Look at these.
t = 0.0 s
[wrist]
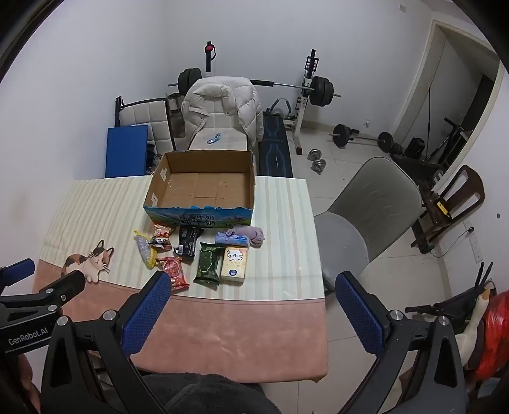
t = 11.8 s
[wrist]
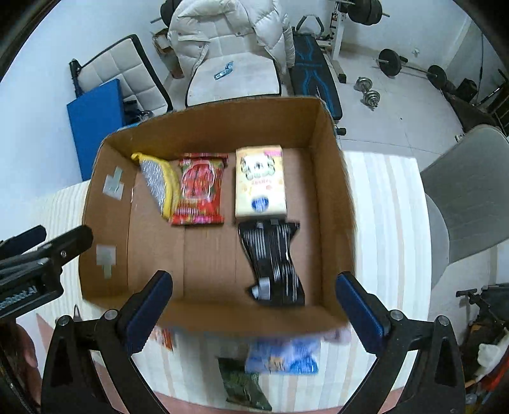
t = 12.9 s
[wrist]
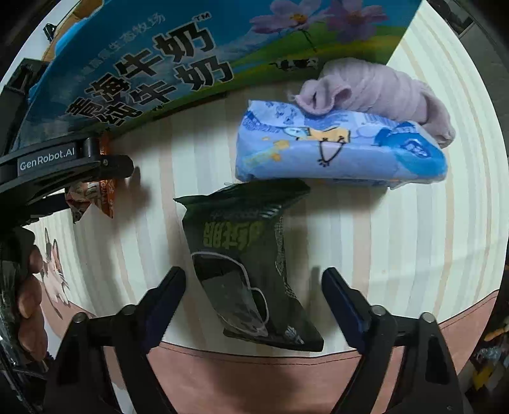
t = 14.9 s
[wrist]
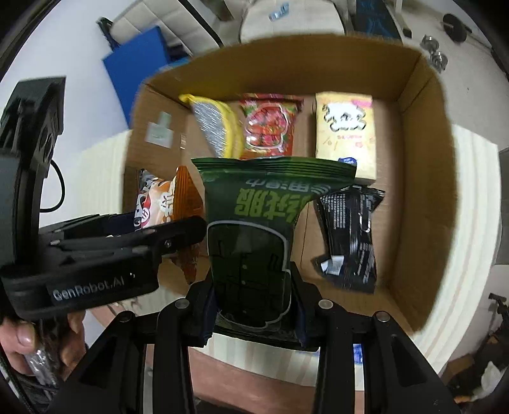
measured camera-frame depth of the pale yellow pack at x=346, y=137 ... 16.8 cm
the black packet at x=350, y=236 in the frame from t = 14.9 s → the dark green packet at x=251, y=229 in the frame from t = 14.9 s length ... 17.0 cm
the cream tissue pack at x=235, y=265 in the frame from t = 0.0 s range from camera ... 50.3 cm
